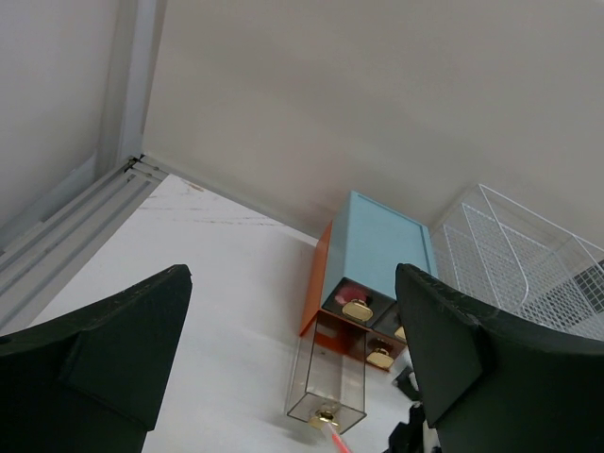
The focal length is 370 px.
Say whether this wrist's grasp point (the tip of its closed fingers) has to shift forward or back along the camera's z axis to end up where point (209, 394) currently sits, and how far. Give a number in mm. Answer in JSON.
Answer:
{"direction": "forward", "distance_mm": 291}

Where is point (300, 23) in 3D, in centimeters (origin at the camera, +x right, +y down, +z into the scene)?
(-0.6, -32.4, 56.8)

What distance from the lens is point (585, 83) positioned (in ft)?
1.823

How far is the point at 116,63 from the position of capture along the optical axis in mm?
659

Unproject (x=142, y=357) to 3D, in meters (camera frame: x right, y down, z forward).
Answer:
(-0.047, 0.036, 0.106)

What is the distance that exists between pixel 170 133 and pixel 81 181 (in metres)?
0.213

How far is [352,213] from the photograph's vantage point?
0.601m

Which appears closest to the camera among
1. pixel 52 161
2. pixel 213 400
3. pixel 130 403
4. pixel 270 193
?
pixel 130 403

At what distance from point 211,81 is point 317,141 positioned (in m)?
0.212

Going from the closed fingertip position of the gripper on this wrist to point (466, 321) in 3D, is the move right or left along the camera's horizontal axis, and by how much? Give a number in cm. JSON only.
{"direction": "right", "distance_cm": 4.3}

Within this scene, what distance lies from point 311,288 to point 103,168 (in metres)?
0.526

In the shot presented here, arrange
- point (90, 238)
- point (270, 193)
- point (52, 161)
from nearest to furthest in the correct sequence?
point (90, 238)
point (52, 161)
point (270, 193)

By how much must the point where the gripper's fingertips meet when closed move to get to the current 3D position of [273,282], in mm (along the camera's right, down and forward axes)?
(-47, 69, 469)

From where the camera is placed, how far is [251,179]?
743 millimetres

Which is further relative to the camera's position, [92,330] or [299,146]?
[299,146]

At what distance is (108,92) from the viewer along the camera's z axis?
688 mm

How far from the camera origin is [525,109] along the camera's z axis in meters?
0.591

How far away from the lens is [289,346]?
540mm

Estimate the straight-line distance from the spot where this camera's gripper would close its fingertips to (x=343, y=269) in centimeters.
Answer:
34.8

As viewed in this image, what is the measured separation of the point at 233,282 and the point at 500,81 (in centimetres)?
52.4

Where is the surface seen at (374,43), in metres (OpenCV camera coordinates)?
(0.108, -0.292, 0.569)

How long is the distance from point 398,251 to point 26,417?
1.807 feet

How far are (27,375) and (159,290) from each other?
55 millimetres

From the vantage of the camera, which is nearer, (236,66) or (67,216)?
(67,216)

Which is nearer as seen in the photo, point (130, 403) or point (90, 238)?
point (130, 403)

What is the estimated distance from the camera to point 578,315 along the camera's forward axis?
0.660 meters

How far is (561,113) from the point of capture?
0.586 meters
